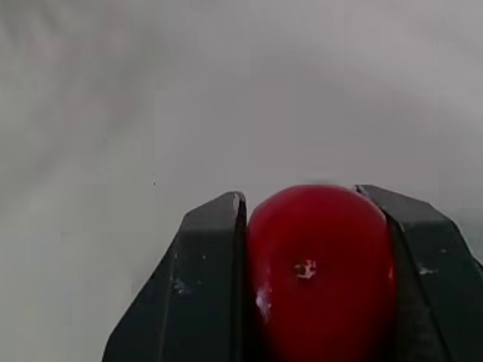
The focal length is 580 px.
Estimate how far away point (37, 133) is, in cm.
23.7
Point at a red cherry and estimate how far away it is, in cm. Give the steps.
Position in the image: (316, 238)
Opposite edges: (253, 297), (393, 285)
Apparent size = sqrt((393 - 253)^2 + (297 - 285)^2) = 141 px
Real size ≈ 1.8 cm
Depth = focal length * real size / apparent size = 580 * 1.8 / 141 = 7.4 cm
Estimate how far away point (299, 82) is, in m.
0.258
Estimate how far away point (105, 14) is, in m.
0.264
